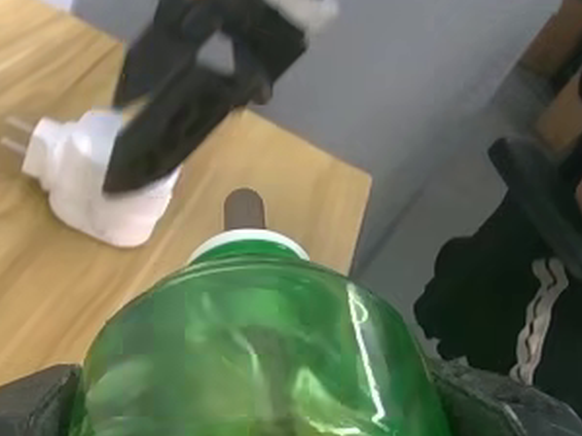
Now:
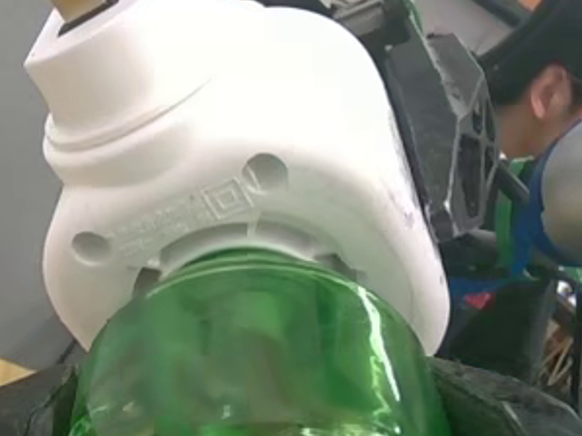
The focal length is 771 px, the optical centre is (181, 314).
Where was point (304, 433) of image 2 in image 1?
moved
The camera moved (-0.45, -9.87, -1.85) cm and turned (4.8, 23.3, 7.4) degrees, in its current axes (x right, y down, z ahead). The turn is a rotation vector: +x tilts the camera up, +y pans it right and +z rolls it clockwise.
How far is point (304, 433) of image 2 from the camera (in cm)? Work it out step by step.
In image 1: it moved, so can't triangulate
Depth by eye ≈ 7.1 cm
